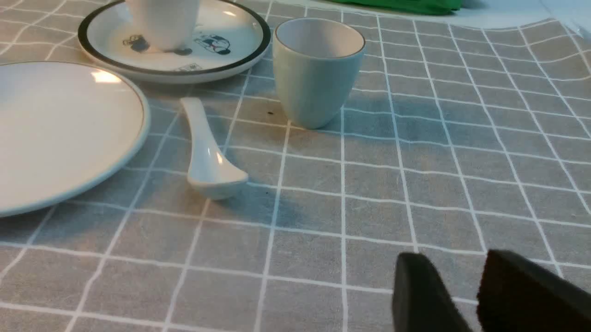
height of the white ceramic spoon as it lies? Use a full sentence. The white ceramic spoon stands 2.0 cm high.
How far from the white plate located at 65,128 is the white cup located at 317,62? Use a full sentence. Measured point to point, the white cup located at 317,62 and the white plate located at 65,128 are 20.0 cm apart.
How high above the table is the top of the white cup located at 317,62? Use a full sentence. Measured up from the table, the highest point of the white cup located at 317,62 is at 7.6 cm.
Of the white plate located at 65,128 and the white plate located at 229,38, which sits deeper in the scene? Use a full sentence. Out of the white plate located at 65,128 and the white plate located at 229,38, the one further from the camera is the white plate located at 229,38.
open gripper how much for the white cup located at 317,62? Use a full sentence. The white cup located at 317,62 is roughly 6.7 cm across.
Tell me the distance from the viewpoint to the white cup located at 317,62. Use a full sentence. From the lens, the white cup located at 317,62 is about 31.1 cm away.
